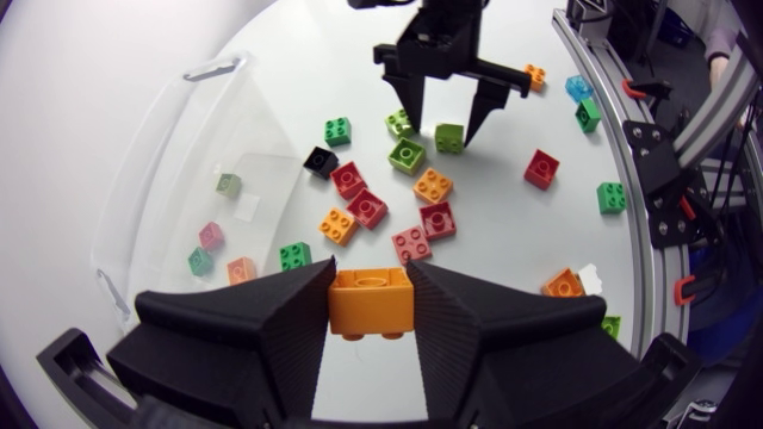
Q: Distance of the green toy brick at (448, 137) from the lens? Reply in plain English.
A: 0.282 metres, roughly.
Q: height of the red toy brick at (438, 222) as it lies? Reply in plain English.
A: It stands 0.023 metres high.
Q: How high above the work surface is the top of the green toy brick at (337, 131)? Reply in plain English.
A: It reaches 0.022 metres.
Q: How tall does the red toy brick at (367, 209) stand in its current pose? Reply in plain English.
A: It stands 0.023 metres high.
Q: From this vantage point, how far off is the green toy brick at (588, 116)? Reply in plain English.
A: The green toy brick at (588, 116) sits about 0.249 metres away.
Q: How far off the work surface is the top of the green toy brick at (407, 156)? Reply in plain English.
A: Its top is 0.023 metres up.
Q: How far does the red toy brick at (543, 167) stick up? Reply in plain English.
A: It stands 0.023 metres high.
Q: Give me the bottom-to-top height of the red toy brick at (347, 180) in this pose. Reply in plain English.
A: I'd say 0.023 metres.
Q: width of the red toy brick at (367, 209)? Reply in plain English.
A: Just about 0.038 metres.
